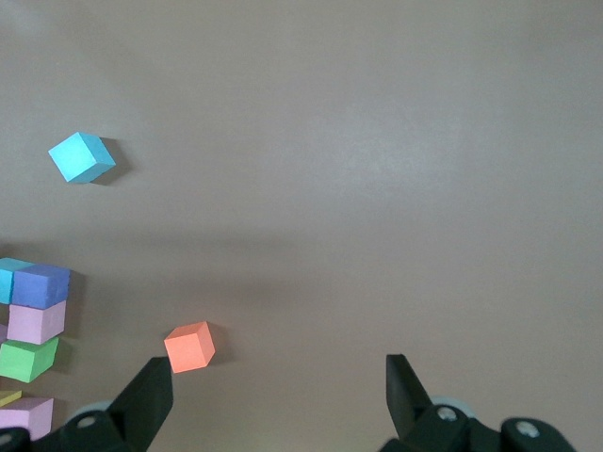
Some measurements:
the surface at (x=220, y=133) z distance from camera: 63.5cm.
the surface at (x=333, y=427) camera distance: 68.8cm.
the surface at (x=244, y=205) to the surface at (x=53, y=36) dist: 44.1cm.
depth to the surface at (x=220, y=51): 62.0cm.
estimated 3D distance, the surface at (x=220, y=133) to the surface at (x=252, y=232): 18.2cm.
